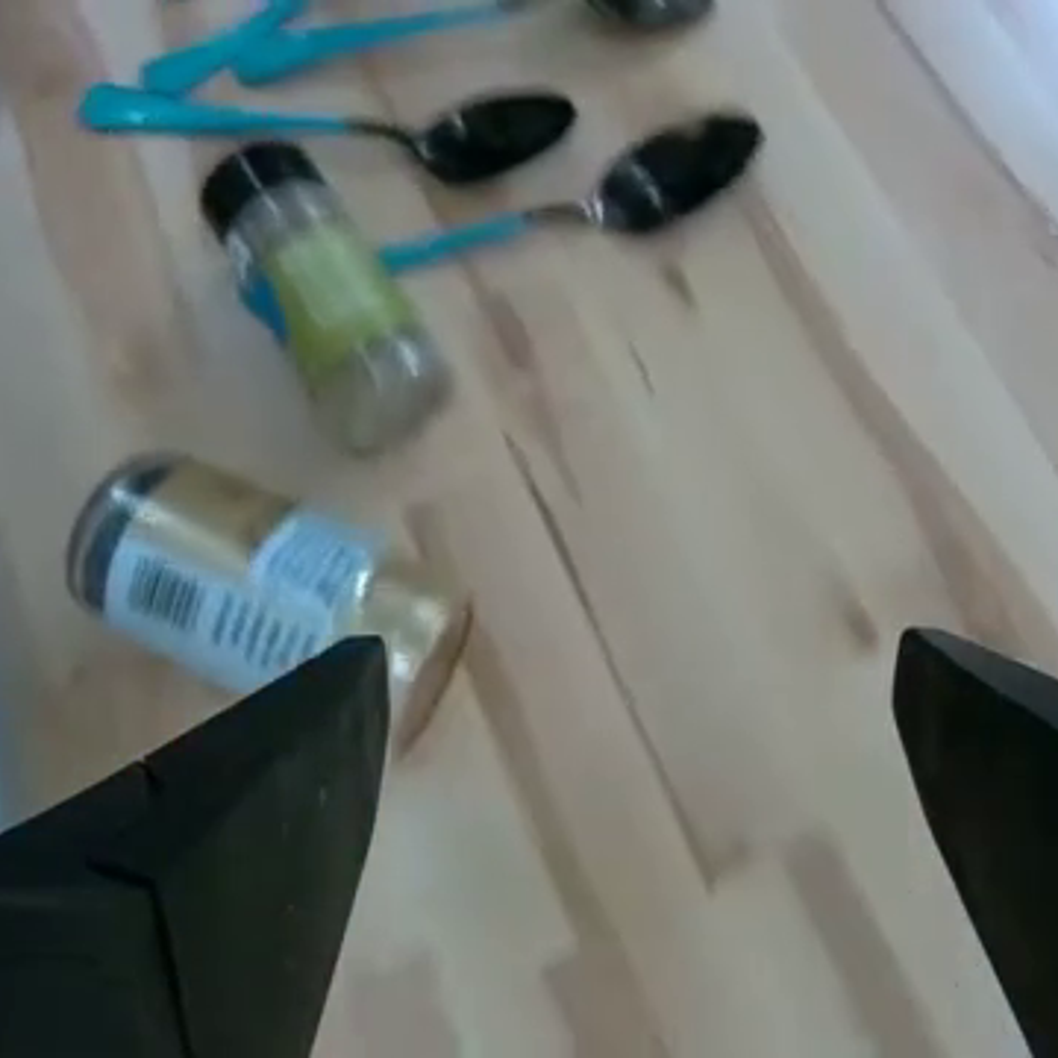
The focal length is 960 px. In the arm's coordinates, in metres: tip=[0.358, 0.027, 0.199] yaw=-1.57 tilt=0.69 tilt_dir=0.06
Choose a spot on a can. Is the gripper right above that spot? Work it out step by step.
Can: pixel (216, 571)
Going straight down, the gripper lands at: (634, 803)
Gap right in the image ≈ -0.122 m
Gap up in the image ≈ 0.061 m
Image right, in the arm's axes = (cos(yaw), sin(yaw)) = (cos(-1.57), sin(-1.57)) = (0.001, -1.000)
Image up, in the arm's axes = (-sin(yaw), cos(yaw)) = (1.000, 0.001)
Move = gap right × image right + gap up × image up = -0.122 × (0.001, -1.000) + 0.061 × (1.000, 0.001) = (0.061, 0.122) m
Goal = tip + move = (0.358, 0.027) + (0.061, 0.122) = (0.419, 0.149) m
Length of the move = √(0.061² + 0.122²) = 0.136 m
Lined up (within 0.02 m)? 0.136 ≥ 0.02, so no
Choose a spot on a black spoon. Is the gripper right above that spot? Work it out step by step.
Black spoon: pixel (498, 130)
Going straight down, the gripper lands at: (634, 803)
Gap right in the image ≈ -0.049 m
Gap up in the image ≈ 0.246 m
Image right, in the arm's axes = (cos(yaw), sin(yaw)) = (cos(-1.57), sin(-1.57)) = (0.001, -1.000)
Image up, in the arm's axes = (-sin(yaw), cos(yaw)) = (1.000, 0.001)
Move = gap right × image right + gap up × image up = -0.049 × (0.001, -1.000) + 0.246 × (1.000, 0.001) = (0.246, 0.049) m
Goal = tip + move = (0.358, 0.027) + (0.246, 0.049) = (0.604, 0.076) m
Length of the move = √(0.246² + 0.049²) = 0.251 m
Lined up (within 0.02 m)? 0.251 ≥ 0.02, so no
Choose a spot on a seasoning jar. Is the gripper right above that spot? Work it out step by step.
Seasoning jar: pixel (374, 368)
Going straight down, the gripper lands at: (634, 803)
Gap right in the image ≈ -0.083 m
Gap up in the image ≈ 0.134 m
Image right, in the arm's axes = (cos(yaw), sin(yaw)) = (cos(-1.57), sin(-1.57)) = (0.001, -1.000)
Image up, in the arm's axes = (-sin(yaw), cos(yaw)) = (1.000, 0.001)
Move = gap right × image right + gap up × image up = -0.083 × (0.001, -1.000) + 0.134 × (1.000, 0.001) = (0.134, 0.083) m
Goal = tip + move = (0.358, 0.027) + (0.134, 0.083) = (0.492, 0.110) m
Length of the move = √(0.134² + 0.083²) = 0.158 m
Lined up (within 0.02 m)? 0.158 ≥ 0.02, so no
